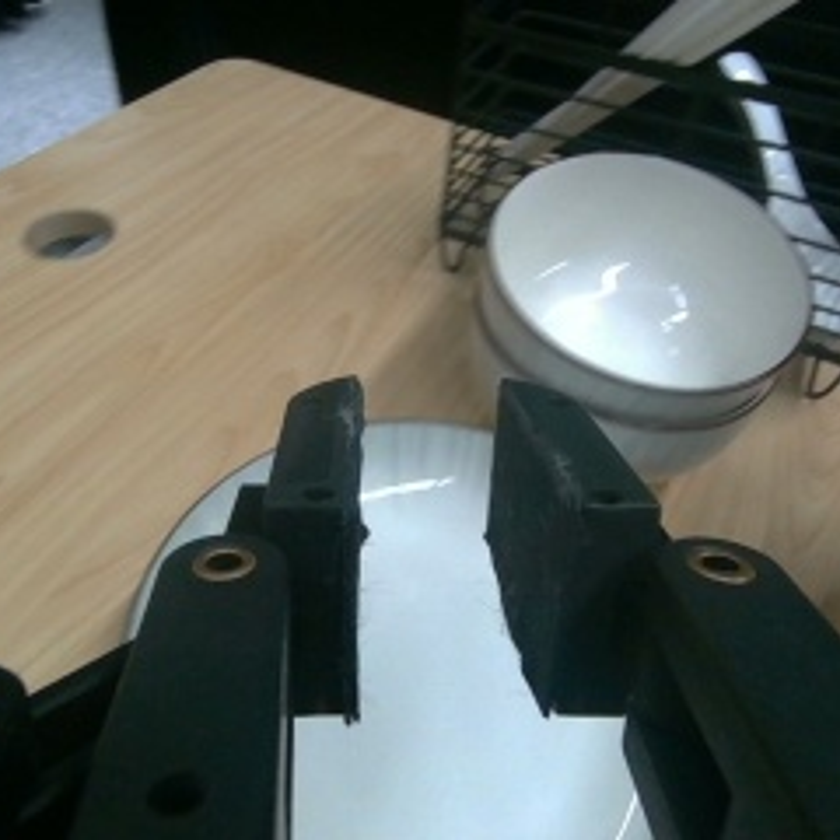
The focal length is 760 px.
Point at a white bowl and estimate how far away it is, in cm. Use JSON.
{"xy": [645, 278], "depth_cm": 29.6}
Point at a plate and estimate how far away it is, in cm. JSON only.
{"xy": [439, 698], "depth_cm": 23.8}
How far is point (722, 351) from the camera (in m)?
0.26
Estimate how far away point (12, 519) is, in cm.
29.2
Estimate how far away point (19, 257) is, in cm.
40.5
